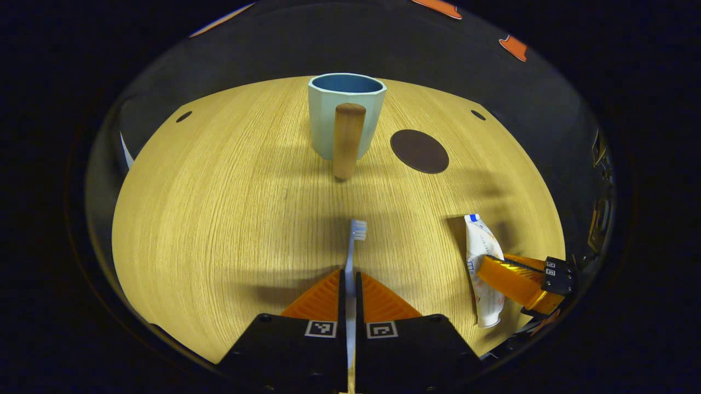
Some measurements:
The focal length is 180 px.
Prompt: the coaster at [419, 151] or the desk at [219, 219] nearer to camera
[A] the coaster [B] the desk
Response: [B] the desk

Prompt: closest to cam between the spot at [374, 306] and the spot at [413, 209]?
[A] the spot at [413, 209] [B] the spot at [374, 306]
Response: [B] the spot at [374, 306]

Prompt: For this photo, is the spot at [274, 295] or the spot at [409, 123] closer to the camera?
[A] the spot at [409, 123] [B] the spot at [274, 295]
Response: [B] the spot at [274, 295]

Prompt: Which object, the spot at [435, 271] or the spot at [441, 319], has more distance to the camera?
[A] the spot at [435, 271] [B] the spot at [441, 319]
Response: [A] the spot at [435, 271]

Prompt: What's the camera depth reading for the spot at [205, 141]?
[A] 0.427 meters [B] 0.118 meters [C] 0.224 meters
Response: [C] 0.224 meters

